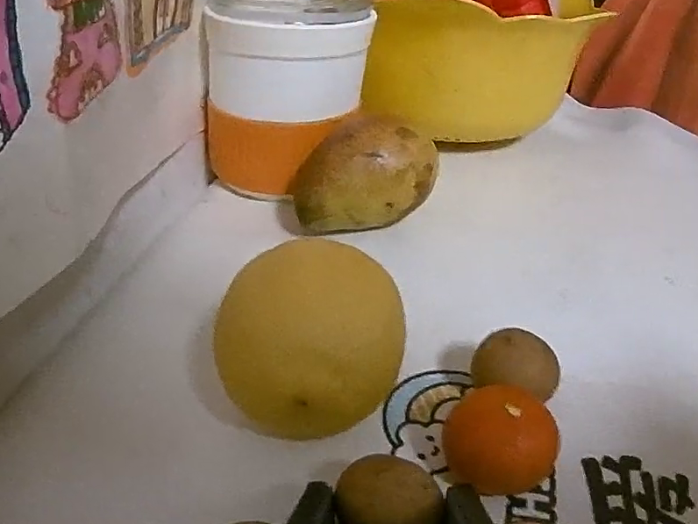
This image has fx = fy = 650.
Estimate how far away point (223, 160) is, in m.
0.307
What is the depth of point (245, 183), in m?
0.310
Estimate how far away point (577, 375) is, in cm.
23.2
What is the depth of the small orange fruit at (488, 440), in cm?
18.3
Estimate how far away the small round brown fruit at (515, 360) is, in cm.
21.7
